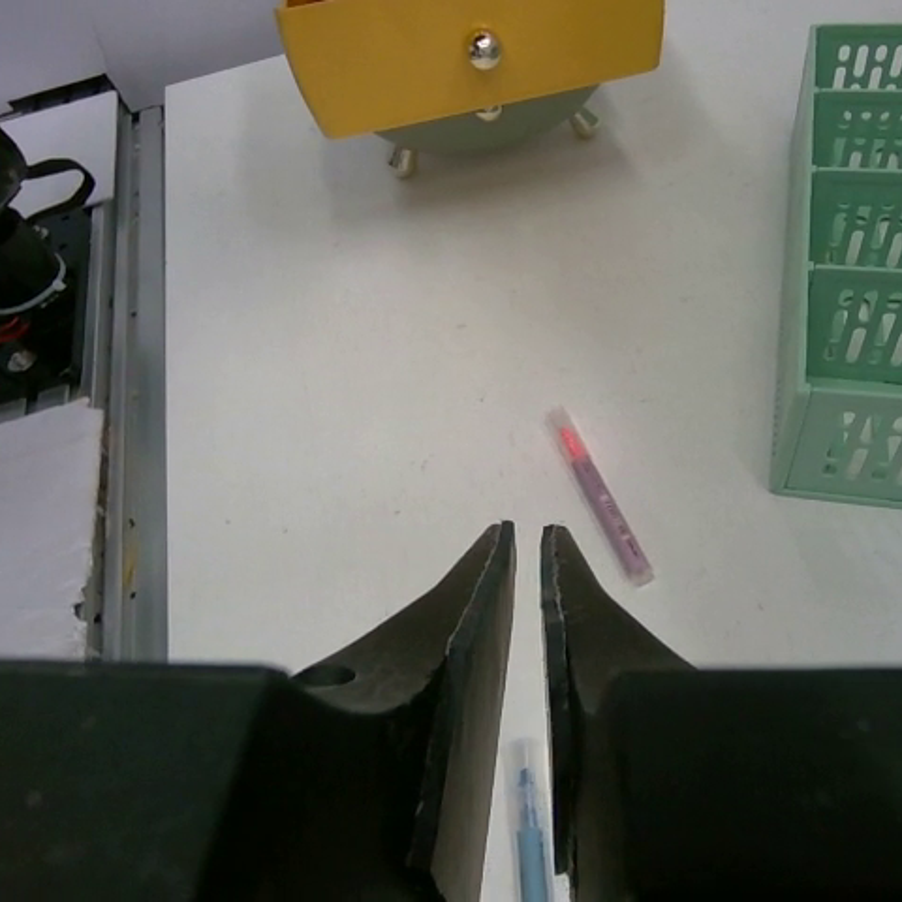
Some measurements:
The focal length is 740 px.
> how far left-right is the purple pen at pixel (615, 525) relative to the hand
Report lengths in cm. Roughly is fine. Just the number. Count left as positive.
-4
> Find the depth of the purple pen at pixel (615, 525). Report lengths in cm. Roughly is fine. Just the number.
39
